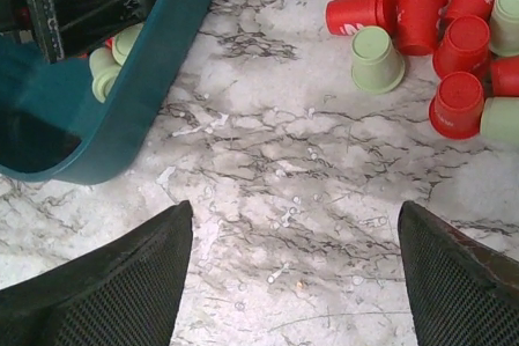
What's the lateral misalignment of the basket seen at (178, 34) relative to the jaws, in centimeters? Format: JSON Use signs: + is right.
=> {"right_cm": -8.6}
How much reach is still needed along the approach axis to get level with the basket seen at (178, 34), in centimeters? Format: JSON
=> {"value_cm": 20.7}
